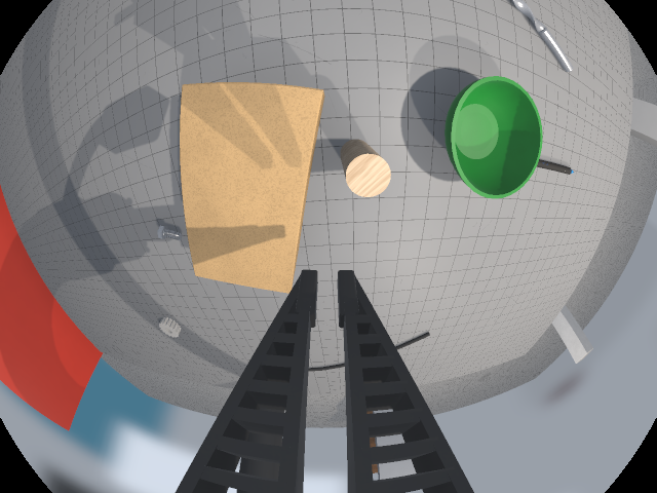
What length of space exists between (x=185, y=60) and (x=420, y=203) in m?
0.230

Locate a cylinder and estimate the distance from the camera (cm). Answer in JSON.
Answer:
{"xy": [364, 168], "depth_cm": 11.2}

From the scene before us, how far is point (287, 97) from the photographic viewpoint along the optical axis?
0.093 meters

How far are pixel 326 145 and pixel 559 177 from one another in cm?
26.3

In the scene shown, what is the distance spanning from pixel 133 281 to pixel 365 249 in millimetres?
315

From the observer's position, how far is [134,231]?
7.76 inches

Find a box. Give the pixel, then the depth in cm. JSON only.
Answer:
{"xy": [246, 178], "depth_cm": 11.6}

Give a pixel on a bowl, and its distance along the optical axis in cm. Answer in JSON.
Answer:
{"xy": [494, 137], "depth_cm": 14.3}

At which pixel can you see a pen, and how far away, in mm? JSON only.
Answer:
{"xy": [554, 166], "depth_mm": 145}

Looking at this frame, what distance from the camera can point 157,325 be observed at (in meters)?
0.297

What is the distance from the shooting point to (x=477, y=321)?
11.32 inches

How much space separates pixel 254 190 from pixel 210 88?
62mm

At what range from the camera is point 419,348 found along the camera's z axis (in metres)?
0.317

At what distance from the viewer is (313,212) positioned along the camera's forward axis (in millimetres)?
190

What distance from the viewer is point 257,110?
0.096 metres

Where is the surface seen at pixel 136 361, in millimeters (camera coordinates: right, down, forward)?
(-527, 313, 418)

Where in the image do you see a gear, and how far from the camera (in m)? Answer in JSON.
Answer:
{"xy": [170, 325], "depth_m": 0.276}

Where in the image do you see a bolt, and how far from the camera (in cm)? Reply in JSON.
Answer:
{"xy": [168, 233], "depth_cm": 19.0}

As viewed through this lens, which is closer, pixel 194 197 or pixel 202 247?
pixel 194 197

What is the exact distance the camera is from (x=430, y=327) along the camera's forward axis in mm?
285

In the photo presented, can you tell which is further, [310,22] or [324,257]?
[324,257]

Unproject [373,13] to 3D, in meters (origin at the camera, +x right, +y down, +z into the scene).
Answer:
(0.031, -0.163, 0.100)
